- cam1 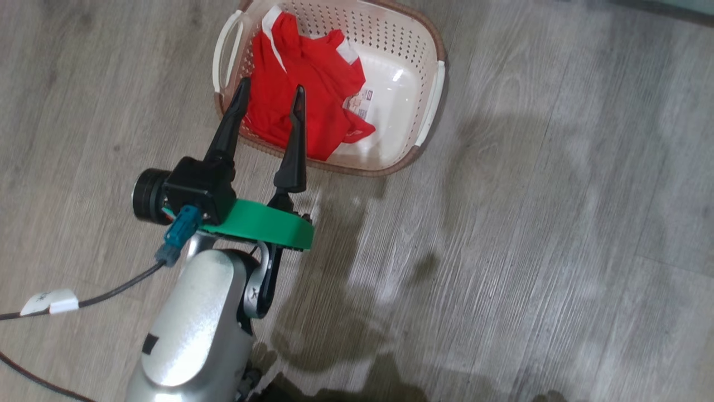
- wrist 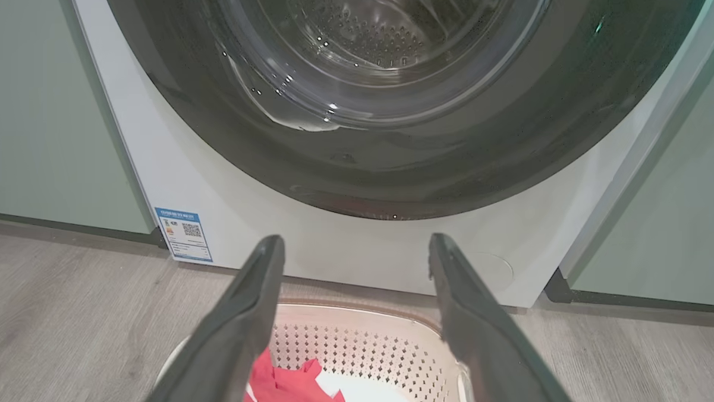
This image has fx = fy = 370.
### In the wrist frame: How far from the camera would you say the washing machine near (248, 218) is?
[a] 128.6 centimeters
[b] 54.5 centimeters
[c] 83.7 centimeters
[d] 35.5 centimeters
b

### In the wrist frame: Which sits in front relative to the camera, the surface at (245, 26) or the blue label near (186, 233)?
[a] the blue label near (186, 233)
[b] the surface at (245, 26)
b

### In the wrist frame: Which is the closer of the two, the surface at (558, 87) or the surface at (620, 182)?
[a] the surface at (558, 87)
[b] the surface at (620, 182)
a

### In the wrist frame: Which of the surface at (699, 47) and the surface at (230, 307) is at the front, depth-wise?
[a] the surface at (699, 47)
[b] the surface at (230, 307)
b

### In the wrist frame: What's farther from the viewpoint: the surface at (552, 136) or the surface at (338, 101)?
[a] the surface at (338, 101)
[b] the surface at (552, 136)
a

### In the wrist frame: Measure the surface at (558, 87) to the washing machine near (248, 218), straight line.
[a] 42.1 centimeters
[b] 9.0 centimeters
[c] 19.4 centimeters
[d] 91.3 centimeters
a

